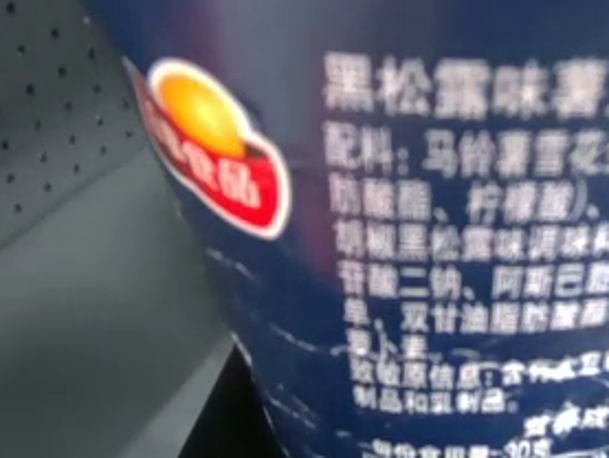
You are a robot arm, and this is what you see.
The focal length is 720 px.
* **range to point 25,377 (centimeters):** 40.5
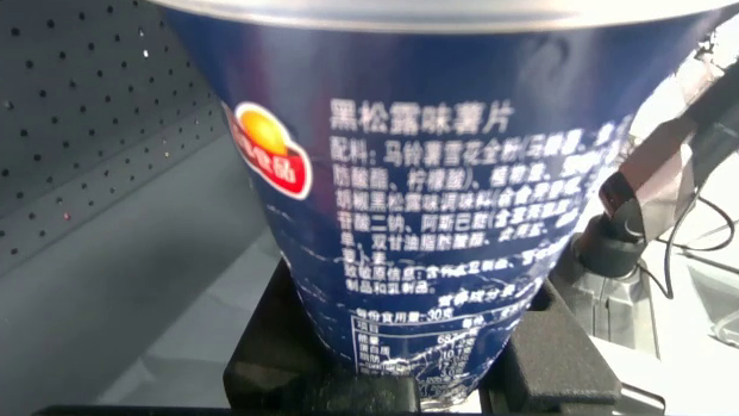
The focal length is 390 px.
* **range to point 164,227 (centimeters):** 41.8
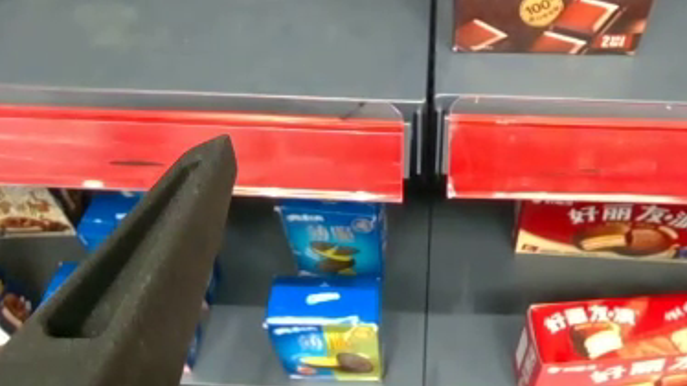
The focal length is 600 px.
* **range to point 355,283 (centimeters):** 53.8
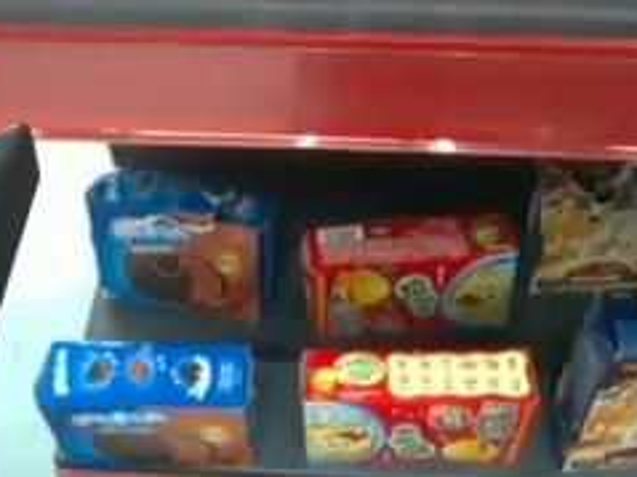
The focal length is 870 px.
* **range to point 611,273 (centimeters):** 63.7
